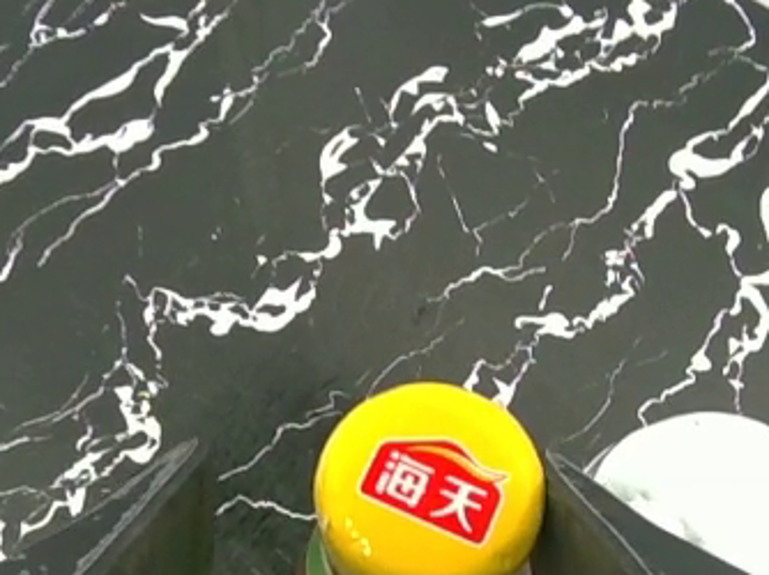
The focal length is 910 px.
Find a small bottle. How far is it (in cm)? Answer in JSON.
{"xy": [431, 479], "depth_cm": 12.6}
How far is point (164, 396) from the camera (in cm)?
33.6
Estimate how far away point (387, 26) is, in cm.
41.0
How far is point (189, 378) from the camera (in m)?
0.339
